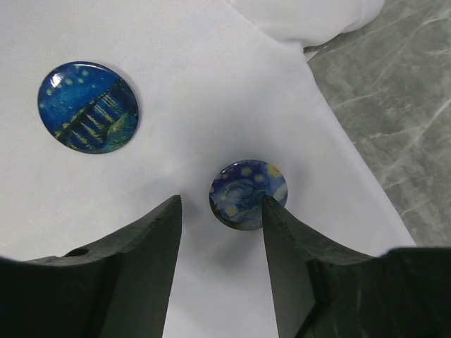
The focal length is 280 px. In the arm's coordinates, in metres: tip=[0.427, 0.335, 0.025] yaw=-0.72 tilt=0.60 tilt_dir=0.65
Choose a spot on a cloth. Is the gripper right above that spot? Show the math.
Cloth: at (227, 95)
Spot straight below the gripper: (220, 200)
Error right in the picture ≈ 0.004 m
Error up in the picture ≈ 0.056 m
Picture right, in the arm's axes = (cos(yaw), sin(yaw)) = (cos(-0.72), sin(-0.72)) = (0.752, -0.659)
Picture up, in the arm's axes = (-sin(yaw), cos(yaw)) = (0.659, 0.752)
Move = error right * picture right + error up * picture up = 0.004 * (0.752, -0.659) + 0.056 * (0.659, 0.752) = (0.040, 0.039) m
New position = tip + move = (0.427, 0.335) + (0.040, 0.039) = (0.467, 0.374) m
Length of the move = sqrt(0.040^2 + 0.039^2) = 0.056 m
Lined up (within 0.02 m)? 0.056 >= 0.02, so no
